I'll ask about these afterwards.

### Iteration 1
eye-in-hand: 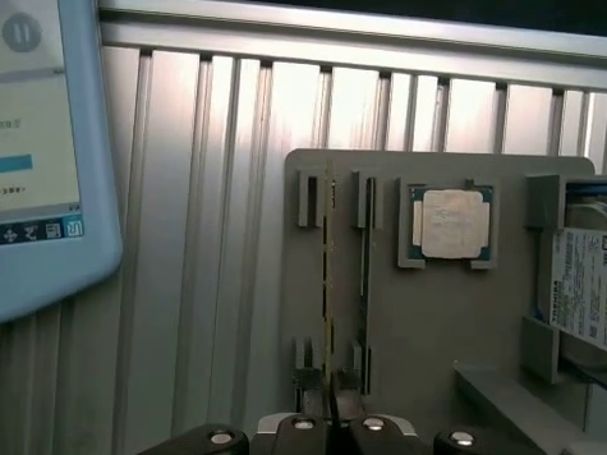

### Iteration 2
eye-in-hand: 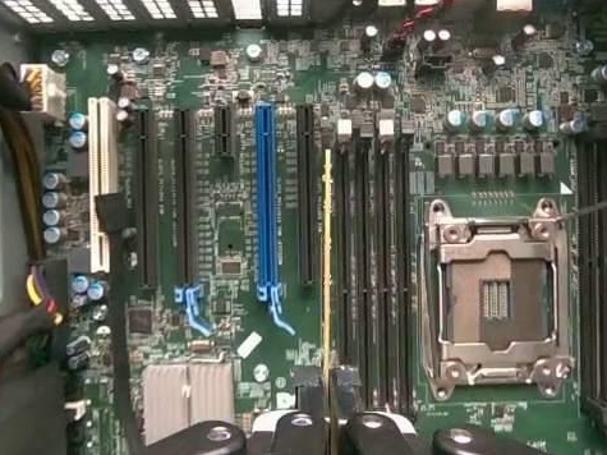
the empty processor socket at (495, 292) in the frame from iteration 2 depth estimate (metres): 0.26

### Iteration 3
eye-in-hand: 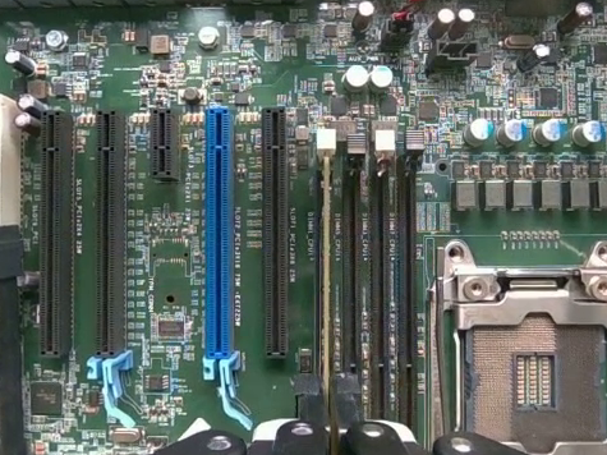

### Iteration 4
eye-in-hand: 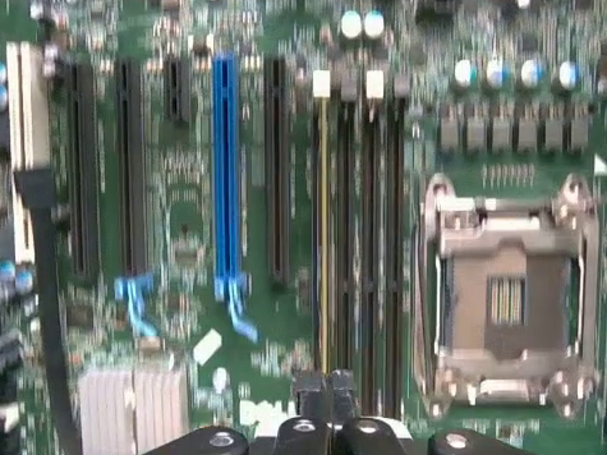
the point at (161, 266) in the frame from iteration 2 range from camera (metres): 0.26
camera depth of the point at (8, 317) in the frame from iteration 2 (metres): 0.20
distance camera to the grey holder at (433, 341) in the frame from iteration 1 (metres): 0.34
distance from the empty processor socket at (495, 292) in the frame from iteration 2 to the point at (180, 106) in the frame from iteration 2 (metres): 0.19
